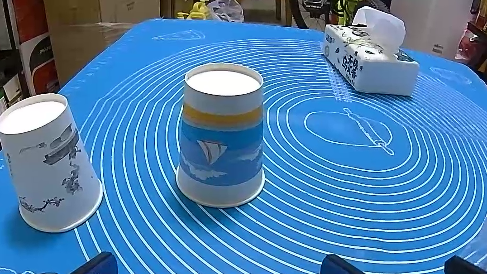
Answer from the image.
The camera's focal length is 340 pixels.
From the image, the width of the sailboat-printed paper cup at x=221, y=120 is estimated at 2.1 inches.
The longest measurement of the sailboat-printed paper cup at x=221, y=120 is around 3.8 inches.
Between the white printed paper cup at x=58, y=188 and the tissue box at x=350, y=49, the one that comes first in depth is the white printed paper cup.
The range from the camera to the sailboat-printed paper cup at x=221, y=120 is 7.8 inches.
